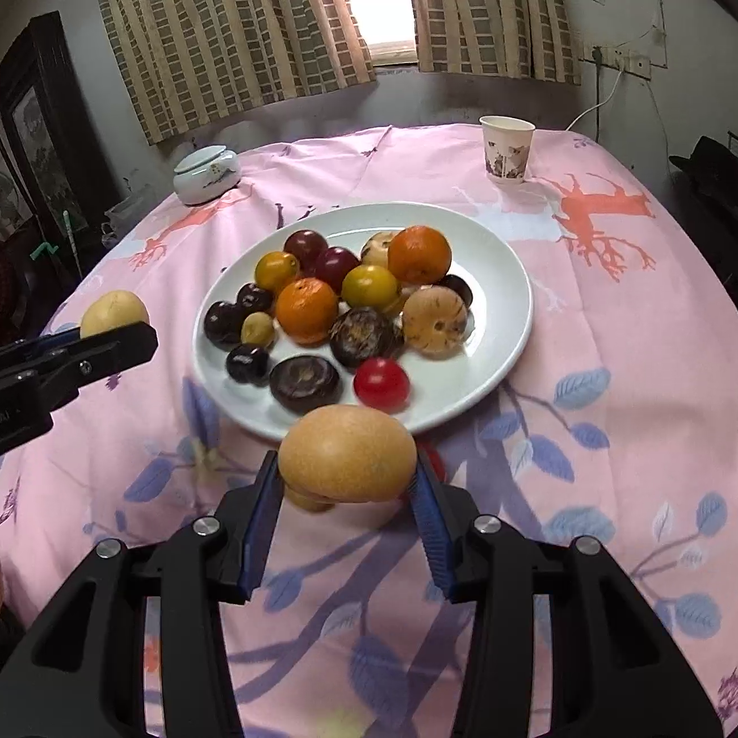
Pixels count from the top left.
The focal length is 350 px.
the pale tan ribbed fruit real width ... 4.0 centimetres
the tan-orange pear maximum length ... 4.2 centimetres
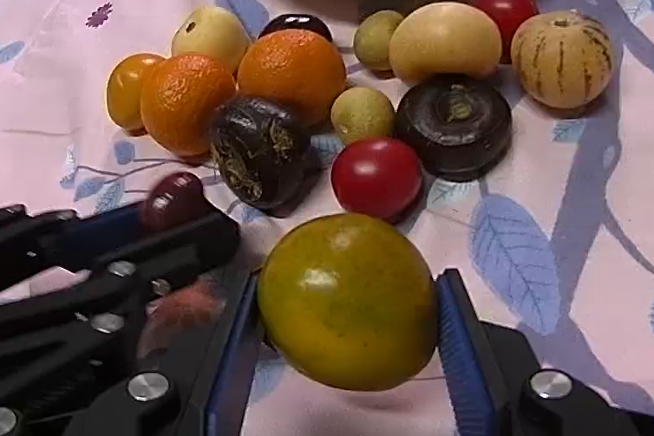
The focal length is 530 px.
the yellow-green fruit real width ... 3.8 centimetres
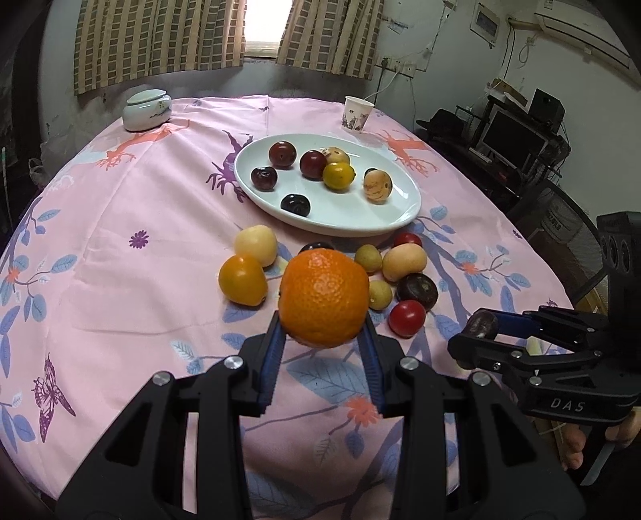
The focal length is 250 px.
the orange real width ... 3.9 centimetres
